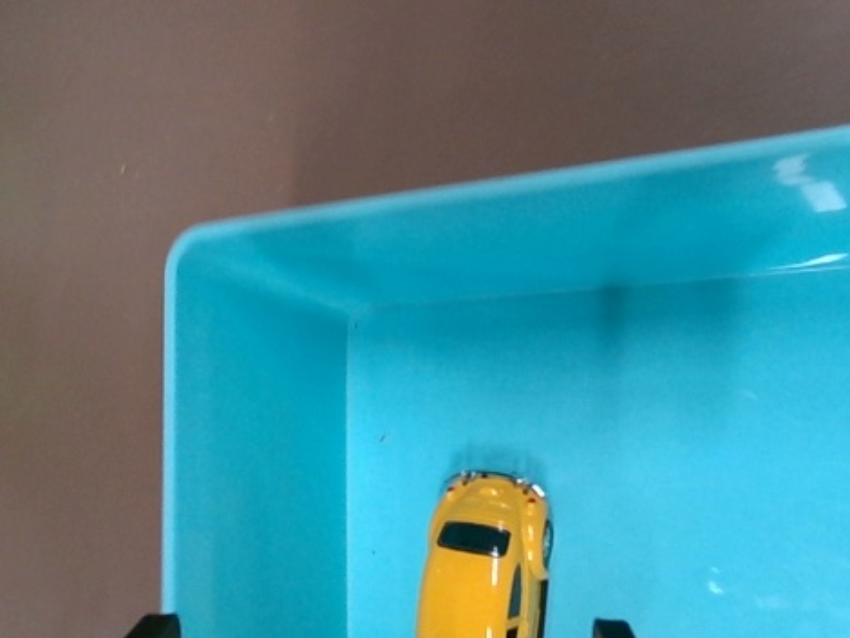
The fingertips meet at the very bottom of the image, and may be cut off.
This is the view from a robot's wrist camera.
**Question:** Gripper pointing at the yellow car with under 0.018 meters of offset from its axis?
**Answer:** no

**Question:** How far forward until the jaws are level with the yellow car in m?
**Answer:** 0.081 meters

